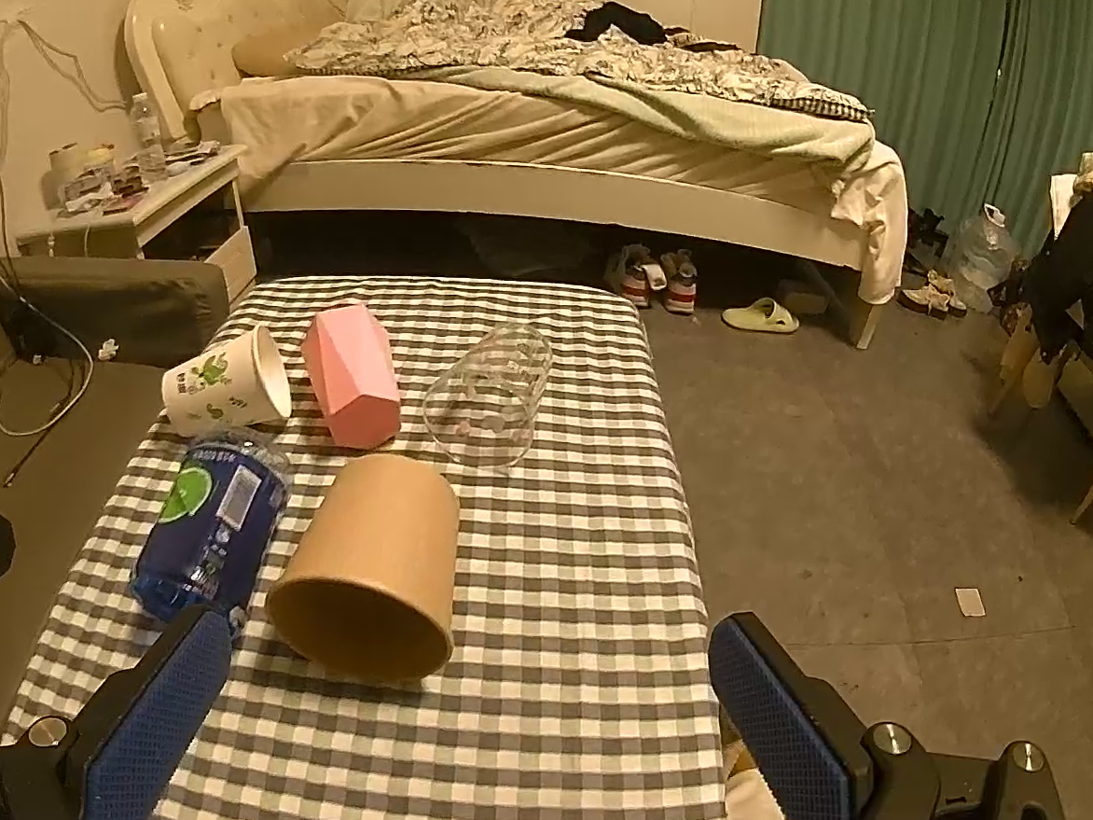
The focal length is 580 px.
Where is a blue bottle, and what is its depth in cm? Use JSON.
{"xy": [221, 511], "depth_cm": 27.0}
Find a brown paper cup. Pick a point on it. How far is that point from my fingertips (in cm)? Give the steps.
Where the fingertips would meet: pixel (477, 604), depth ≈ 12.9 cm
Brown paper cup: pixel (377, 533), depth ≈ 24.3 cm
Forward = object depth - fingertip depth = 24.3 - 12.9 = 11.4 cm
Right of the fingertips ≈ -4.2 cm
Down from the fingertips ≈ 0.1 cm
Distance = √(forward² + right² + down²) = √(11.4² + (-4.2)² + 0.1²) = 12.1 cm
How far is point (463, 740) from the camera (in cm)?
24.7
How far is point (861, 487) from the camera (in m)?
1.027
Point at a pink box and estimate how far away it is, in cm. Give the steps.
Position in the image: (345, 347)
Opposite edges: (313, 388), (392, 368)
Span in pixels = √((392 - 313)² + (388 - 368)²) = 81 px
True span ≈ 5.5 cm
Depth = focal length × true span / span in pixels = 580 × 5.5 / 81 = 39.4 cm
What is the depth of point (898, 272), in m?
1.193
